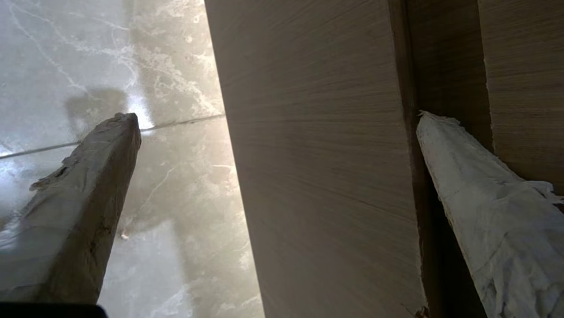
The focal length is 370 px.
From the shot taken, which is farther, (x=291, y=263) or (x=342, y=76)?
(x=291, y=263)

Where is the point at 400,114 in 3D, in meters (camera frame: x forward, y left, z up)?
(0.144, -0.045, 0.017)

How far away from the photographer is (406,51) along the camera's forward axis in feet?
0.468

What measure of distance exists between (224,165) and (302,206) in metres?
0.345

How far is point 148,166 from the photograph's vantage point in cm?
52.7

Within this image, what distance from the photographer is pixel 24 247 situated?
0.232ft

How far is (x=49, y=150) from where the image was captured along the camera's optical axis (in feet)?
1.569

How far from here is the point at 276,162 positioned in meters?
0.259

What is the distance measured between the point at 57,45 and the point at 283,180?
1.329ft

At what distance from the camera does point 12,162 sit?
462 mm

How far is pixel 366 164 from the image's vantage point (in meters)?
0.171

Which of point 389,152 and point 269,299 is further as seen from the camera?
point 269,299

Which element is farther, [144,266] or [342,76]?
[144,266]

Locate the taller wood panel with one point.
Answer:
[551,66]

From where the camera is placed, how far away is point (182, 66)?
535 mm

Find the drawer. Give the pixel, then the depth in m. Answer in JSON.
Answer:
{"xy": [320, 159], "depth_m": 0.205}

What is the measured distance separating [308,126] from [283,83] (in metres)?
0.033

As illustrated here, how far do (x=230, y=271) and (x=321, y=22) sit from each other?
19.06 inches

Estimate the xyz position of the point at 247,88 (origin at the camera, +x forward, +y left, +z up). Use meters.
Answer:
(0.275, 0.026, 0.052)

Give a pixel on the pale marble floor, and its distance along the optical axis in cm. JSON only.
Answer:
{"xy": [7, 43], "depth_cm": 45.1}
